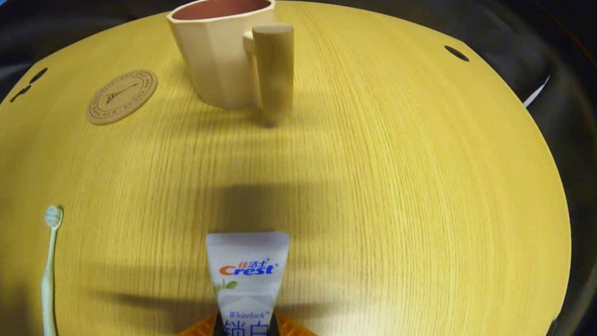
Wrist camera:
farther from camera: point (x=239, y=126) or point (x=418, y=296)? Answer in a sentence.
Answer: Between point (x=239, y=126) and point (x=418, y=296), the greater distance from the camera belongs to point (x=239, y=126).
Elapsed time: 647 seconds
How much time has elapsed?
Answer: 647 seconds have elapsed.
is the camera less than 300 mm away from point (x=449, y=215)
Write 1 for yes and 0 for no.
Answer: 1
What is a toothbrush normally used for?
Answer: It is used for cleaning teeth.
Given the cup at (x=223, y=51) and the toothpaste at (x=246, y=286), return the one farther from the camera. Answer in a sentence.
Answer: Ranking the cup at (x=223, y=51) and the toothpaste at (x=246, y=286) by depth, the farther comes out as the cup.
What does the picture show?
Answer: A wooden tabletop seen from above with several everyday items on it, including a cup, a round coaster, a toothbrush and a tube of toothpaste.
